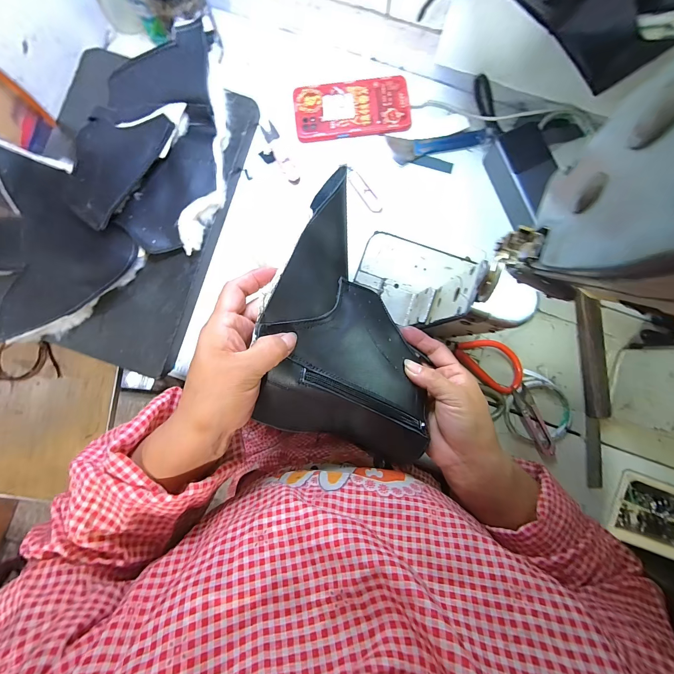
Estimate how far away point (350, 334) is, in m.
0.219
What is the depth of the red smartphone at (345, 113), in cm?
40.7
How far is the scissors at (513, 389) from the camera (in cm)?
39.1
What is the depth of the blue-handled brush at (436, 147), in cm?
41.1
